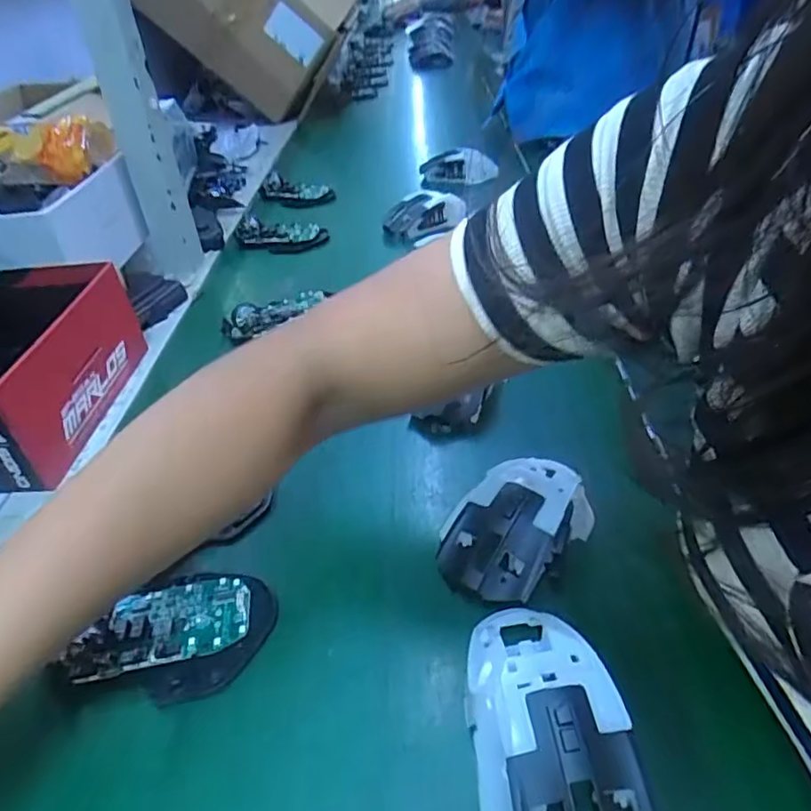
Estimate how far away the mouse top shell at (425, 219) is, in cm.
72.4
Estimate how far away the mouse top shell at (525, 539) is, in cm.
35.4
